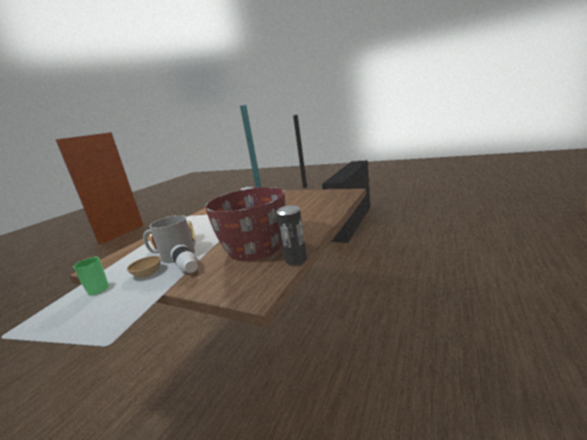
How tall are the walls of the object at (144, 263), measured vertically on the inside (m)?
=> 0.03
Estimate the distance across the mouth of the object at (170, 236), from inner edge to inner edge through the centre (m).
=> 0.09
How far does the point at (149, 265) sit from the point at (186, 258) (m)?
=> 0.15
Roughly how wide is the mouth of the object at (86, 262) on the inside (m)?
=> 0.05
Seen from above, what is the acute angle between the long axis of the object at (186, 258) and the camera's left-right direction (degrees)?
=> 56
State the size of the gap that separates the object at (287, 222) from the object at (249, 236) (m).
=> 0.03
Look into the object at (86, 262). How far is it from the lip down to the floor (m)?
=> 0.07
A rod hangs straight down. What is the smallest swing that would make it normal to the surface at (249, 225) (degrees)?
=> 84
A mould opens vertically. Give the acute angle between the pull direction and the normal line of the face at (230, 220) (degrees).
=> 87
